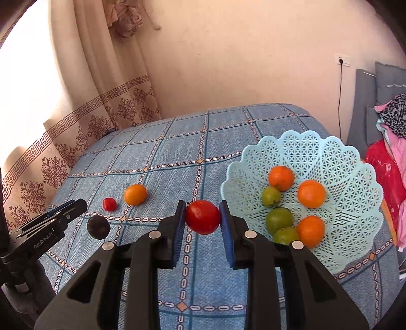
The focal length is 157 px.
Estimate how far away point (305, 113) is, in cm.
36.6
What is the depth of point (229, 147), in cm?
32.5
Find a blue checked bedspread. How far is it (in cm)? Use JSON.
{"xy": [177, 142], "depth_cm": 38.9}
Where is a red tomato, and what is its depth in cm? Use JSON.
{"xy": [203, 217], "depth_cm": 10.7}
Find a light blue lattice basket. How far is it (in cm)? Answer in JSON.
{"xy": [330, 157], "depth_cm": 18.5}
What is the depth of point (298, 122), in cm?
32.8
